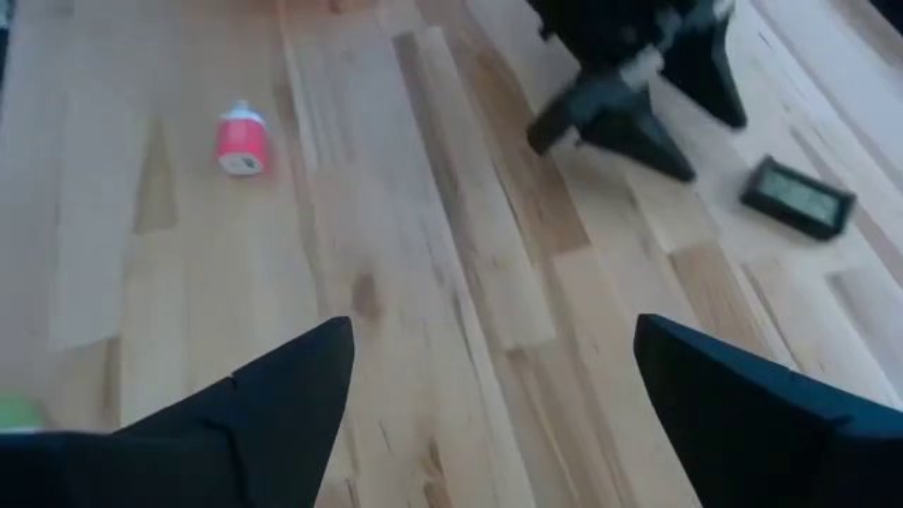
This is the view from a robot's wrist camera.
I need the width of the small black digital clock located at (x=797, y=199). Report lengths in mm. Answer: ~37 millimetres
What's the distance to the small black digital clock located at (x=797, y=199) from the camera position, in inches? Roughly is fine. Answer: ~12 inches
